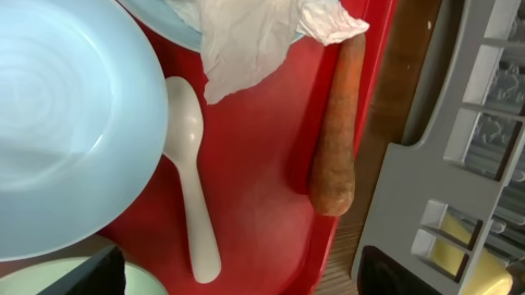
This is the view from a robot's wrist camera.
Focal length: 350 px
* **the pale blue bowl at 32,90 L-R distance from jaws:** 10.2 centimeters to the left
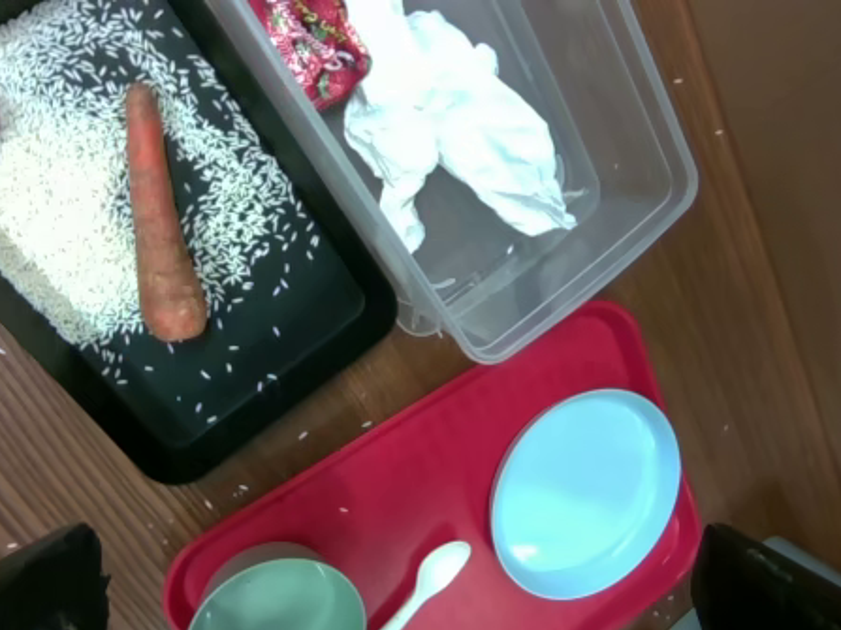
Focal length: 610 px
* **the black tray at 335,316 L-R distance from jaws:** 4.6 centimeters to the left
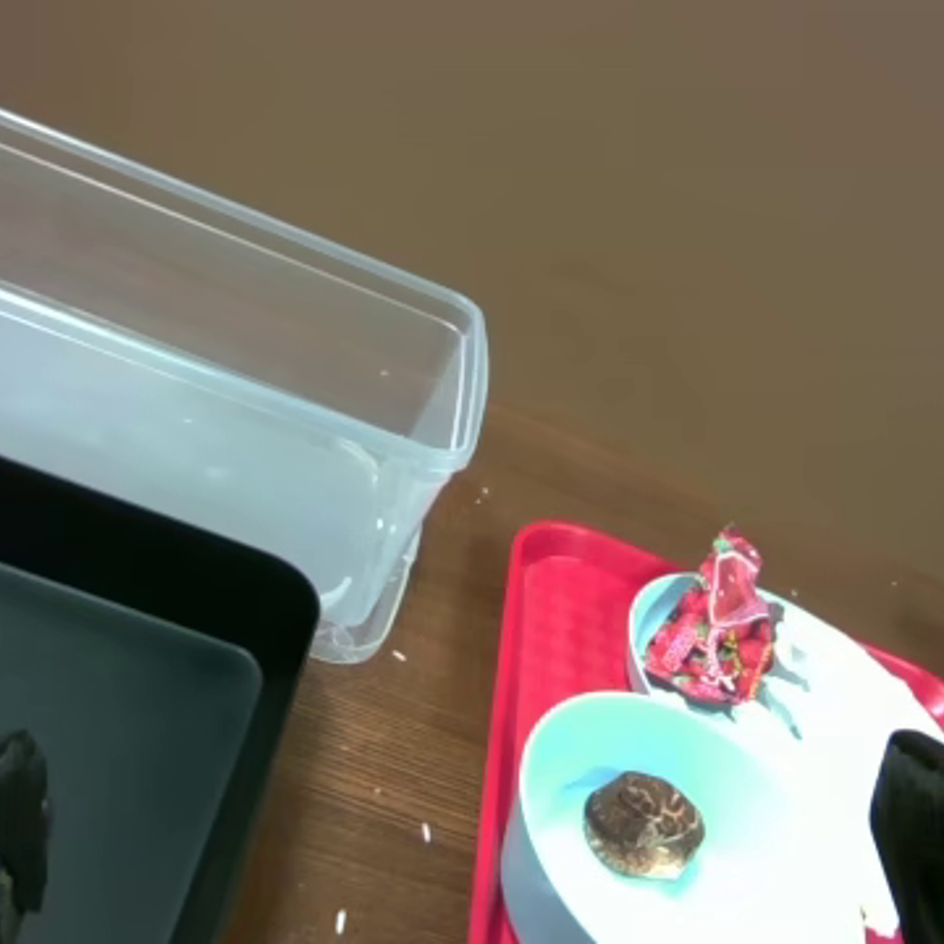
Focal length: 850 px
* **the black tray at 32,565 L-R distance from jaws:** 16.2 centimeters to the left
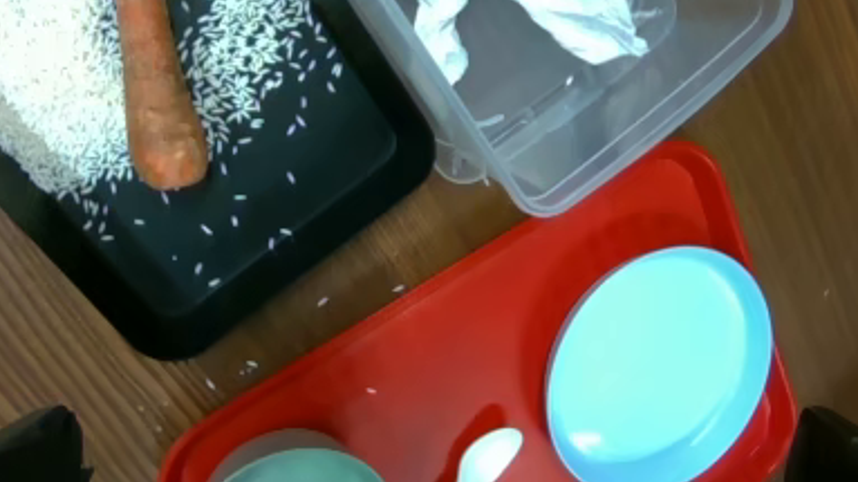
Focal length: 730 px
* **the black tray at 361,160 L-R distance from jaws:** 4.6 centimeters to the left
